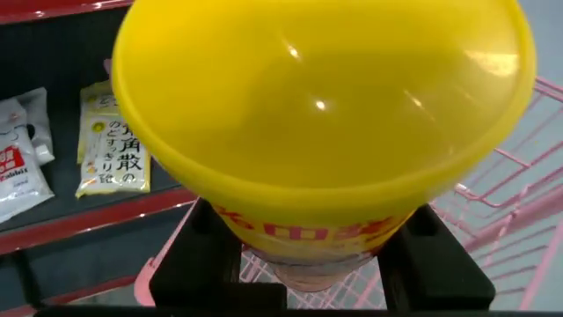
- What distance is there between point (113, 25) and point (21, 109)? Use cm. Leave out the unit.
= 23.6
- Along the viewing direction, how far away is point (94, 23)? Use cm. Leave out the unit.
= 53.0
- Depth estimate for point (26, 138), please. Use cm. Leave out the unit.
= 53.6
